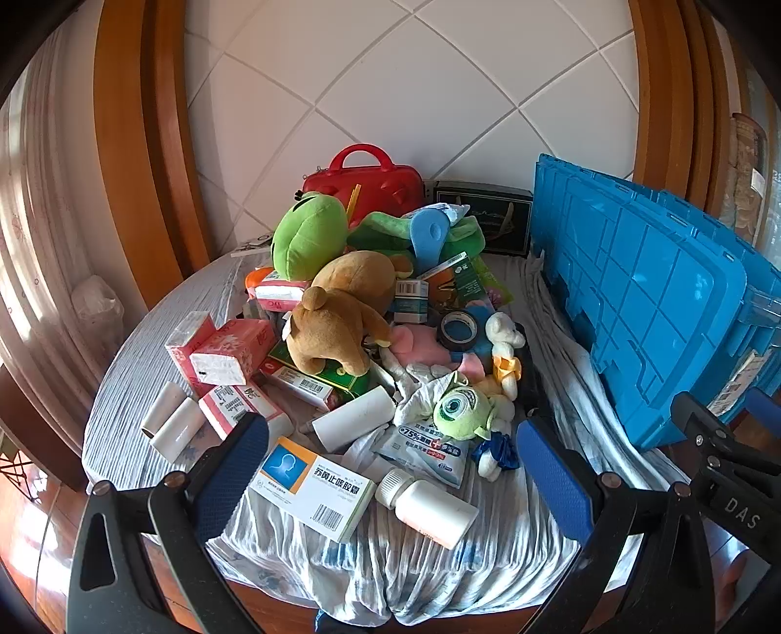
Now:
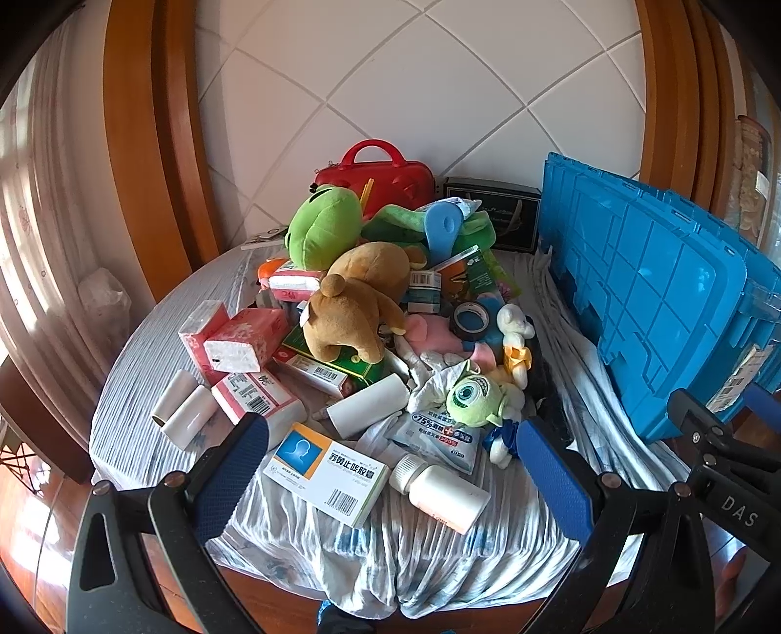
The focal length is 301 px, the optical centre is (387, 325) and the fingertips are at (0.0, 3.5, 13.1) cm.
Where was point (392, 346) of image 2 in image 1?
[378, 358]
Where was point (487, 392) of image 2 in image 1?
[474, 405]
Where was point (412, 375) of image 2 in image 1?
[398, 388]
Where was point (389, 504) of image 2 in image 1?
[375, 518]
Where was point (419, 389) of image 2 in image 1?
[405, 402]
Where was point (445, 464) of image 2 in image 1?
[433, 478]
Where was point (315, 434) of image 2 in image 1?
[300, 448]
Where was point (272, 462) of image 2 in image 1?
[259, 476]
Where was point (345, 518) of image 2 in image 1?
[331, 533]
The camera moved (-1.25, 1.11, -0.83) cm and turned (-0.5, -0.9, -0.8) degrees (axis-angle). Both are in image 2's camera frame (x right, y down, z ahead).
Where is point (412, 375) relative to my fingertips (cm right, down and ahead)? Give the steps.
In image 1: (398, 388)
Lens distortion: small
Without the rotation = (398, 388) rotated by (0.5, 0.9, 0.8) degrees = (402, 385)
Parallax in x = 402 - 412 = -10 px
Pixels from centre = 402 - 387 = 15 px
Depth = (focal length · move right - pixels from centre · move ahead) / parallax = (301 · (-1.25) - 15 · (-0.83)) / (-10) = (-376.25 - (-12.45)) / (-10) = -363.8 / (-10) = 36.4 cm
Right of the camera = (x - centre x) · depth / focal length = (412 - 387) · 36.4 / 301 = 3.0 cm
Down from the camera = (y - centre y) · depth / focal length = (375 - 325) · 36.4 / 301 = 6.0 cm
From the fingertips = (right, down, depth) - fingertips = (3.0, 6.0, 36.4) - (0.0, 3.5, 13.1) = (3.0, 2.5, 23.3) cm
Between the fingers? no
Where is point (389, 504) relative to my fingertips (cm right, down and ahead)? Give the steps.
In image 1: (375, 518)
Lens distortion: too large to triangulate
Depth ≈ 27.7 cm
Right of the camera ≈ 0.2 cm
Down from the camera ≈ 18.8 cm
From the fingertips = (right, down, depth) - fingertips = (0.2, 18.8, 27.7) - (0.0, 3.5, 13.1) = (0.2, 15.3, 14.6) cm
Between the fingers? no
